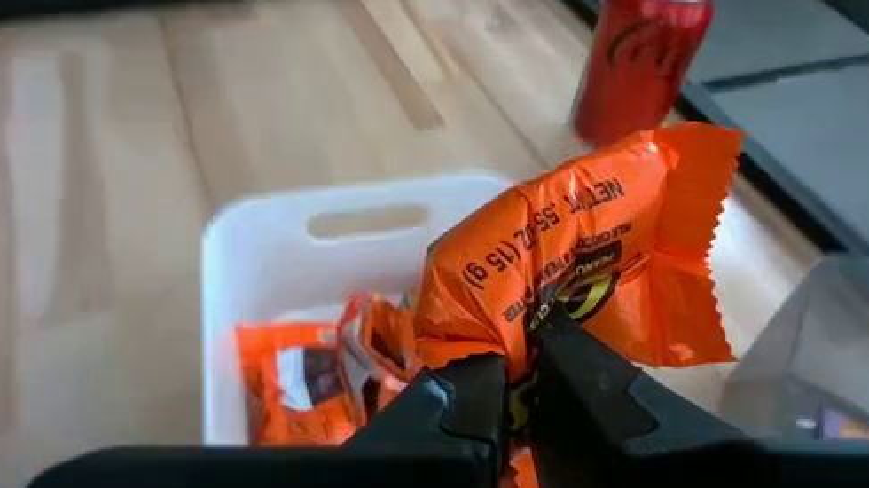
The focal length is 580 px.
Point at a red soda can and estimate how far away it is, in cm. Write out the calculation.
Pixel: (657, 11)
Endpoints: (595, 28), (687, 67)
Span in pixels = sqrt((687 - 595)^2 + (67 - 28)^2) = 100 px
True span: about 6.2 cm
Distance from the camera = focal length * true span / span in pixels = 580 * 6.2 / 100 = 36.0 cm
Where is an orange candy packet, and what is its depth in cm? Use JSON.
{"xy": [589, 236], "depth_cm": 10.0}
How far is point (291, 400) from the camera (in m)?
0.243
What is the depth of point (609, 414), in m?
0.066
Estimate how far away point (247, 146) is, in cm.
37.4
